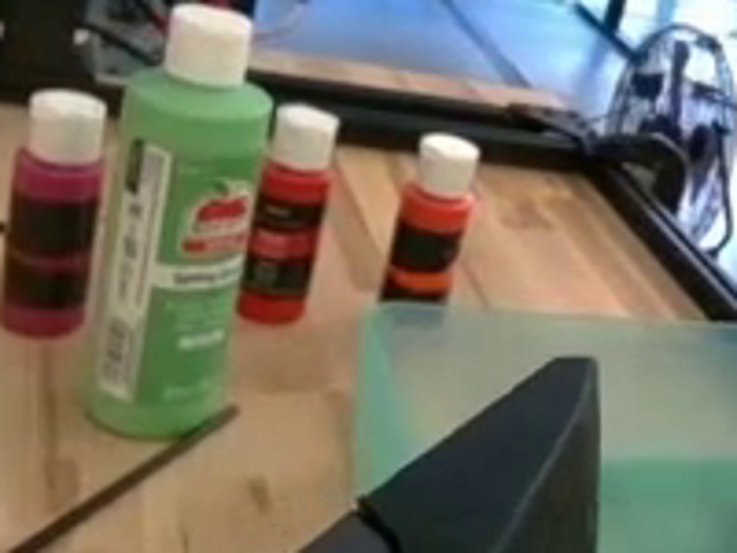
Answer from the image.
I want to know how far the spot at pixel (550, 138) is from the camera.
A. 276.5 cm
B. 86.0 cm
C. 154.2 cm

B

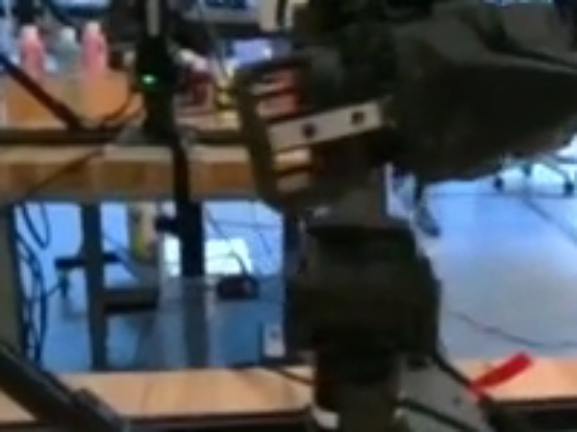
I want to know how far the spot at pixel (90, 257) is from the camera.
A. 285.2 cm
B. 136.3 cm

A

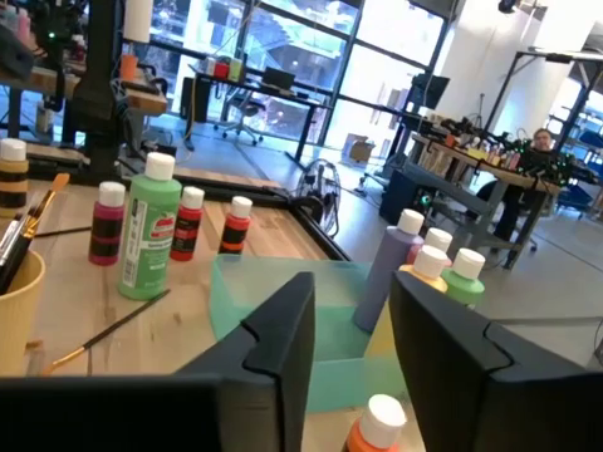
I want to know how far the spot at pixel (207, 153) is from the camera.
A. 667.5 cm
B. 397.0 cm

B

